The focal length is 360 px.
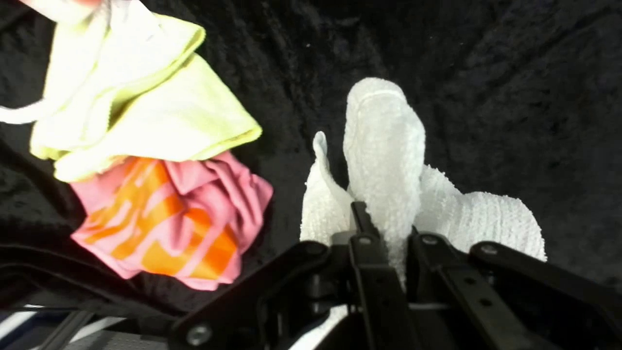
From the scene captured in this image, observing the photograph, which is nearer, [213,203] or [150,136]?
[150,136]

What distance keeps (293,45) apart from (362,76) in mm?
68

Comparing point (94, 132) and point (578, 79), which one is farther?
point (578, 79)

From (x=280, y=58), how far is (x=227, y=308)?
0.277m

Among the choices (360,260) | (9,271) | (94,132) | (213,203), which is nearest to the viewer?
(360,260)

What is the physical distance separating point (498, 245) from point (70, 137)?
0.287 meters

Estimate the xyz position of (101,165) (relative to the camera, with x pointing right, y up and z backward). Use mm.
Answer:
(-162, 9, -274)

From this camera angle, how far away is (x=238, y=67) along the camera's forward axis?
1.095 ft

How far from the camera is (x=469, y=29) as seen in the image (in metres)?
0.310

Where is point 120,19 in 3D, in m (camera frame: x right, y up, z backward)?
(-0.167, 0.138, -0.312)

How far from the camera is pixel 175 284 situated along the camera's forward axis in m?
0.375

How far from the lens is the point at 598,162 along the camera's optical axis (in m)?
0.322

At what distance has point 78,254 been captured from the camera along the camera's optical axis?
36.4 centimetres

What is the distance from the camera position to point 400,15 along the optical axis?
0.313 metres

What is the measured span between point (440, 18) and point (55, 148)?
0.337 meters

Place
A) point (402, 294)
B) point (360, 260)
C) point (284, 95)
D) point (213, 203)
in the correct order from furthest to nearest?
point (284, 95) > point (213, 203) > point (360, 260) > point (402, 294)

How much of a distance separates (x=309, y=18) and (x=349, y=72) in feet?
0.196

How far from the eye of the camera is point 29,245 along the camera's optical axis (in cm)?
37.0

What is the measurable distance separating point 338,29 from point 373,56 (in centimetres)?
4.0

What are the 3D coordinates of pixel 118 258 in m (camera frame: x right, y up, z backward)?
(-0.167, -0.070, -0.308)

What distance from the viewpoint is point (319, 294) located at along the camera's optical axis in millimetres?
119

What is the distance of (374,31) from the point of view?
0.317m

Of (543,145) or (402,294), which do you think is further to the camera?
(543,145)
